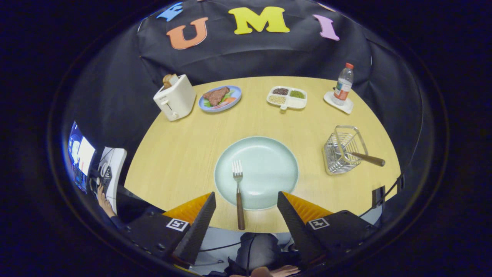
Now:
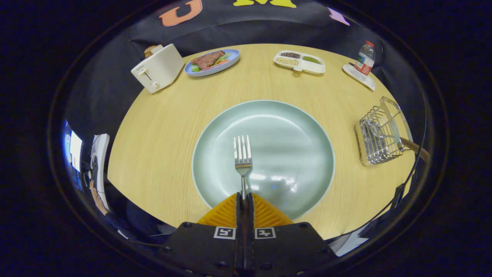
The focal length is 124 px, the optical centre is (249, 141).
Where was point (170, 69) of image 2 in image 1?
[186, 101]
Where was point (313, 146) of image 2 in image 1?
[285, 166]
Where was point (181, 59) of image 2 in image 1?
[192, 89]
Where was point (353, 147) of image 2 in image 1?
[320, 164]
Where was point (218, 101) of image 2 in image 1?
[226, 135]
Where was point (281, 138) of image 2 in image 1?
[267, 160]
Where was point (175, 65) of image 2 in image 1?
[189, 97]
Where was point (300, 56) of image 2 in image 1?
[288, 91]
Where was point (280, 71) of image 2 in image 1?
[270, 109]
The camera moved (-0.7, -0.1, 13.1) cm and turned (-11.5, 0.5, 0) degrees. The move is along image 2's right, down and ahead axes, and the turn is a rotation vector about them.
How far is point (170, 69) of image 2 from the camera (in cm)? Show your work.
Same point in image 1: (186, 101)
Lens distortion: too large to triangulate
Depth ≈ 28.3 cm
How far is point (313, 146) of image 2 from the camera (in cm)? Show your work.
Same point in image 1: (285, 166)
Lens distortion: too large to triangulate
Depth ≈ 17.5 cm
